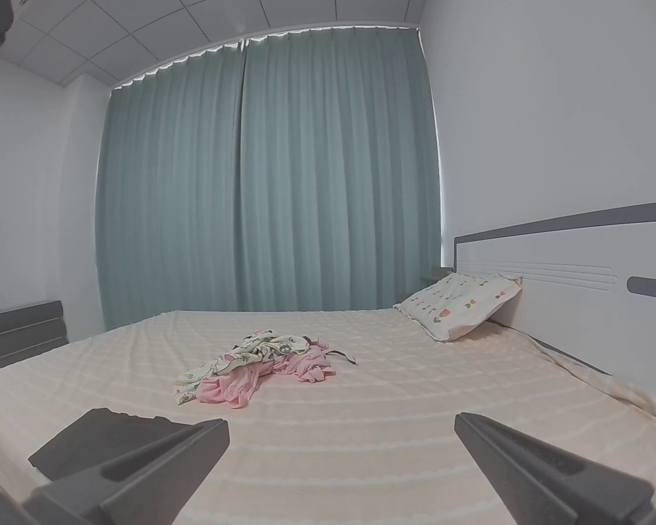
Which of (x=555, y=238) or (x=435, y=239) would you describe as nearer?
(x=555, y=238)

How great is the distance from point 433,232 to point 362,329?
3.721 ft

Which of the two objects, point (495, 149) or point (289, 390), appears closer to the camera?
point (289, 390)

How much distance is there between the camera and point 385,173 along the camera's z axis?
1862 millimetres

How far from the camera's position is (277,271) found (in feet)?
6.298

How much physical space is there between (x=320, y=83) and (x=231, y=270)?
1.723m

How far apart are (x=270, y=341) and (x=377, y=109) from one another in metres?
1.951

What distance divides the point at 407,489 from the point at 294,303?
5.591 ft

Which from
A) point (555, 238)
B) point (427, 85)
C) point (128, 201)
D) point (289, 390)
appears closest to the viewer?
point (289, 390)

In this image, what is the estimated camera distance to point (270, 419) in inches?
17.37

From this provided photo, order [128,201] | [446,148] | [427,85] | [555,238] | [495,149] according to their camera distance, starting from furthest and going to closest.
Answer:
1. [128,201]
2. [427,85]
3. [446,148]
4. [495,149]
5. [555,238]

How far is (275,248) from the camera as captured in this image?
1919 mm

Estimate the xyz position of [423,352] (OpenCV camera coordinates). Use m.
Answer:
(0.321, 0.294, 0.759)

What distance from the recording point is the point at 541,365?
552mm

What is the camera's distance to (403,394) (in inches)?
20.30

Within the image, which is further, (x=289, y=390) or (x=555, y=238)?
(x=555, y=238)

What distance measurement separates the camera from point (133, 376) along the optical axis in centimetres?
59.1

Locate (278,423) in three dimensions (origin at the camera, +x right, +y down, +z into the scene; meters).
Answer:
(-0.102, 0.317, 0.426)

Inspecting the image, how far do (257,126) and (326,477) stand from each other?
226.3cm

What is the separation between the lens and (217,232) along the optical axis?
6.397 ft

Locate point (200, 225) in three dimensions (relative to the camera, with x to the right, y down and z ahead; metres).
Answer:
(-1.060, -0.329, 1.964)

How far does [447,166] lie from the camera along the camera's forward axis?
1638 mm

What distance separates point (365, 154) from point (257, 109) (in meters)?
0.993
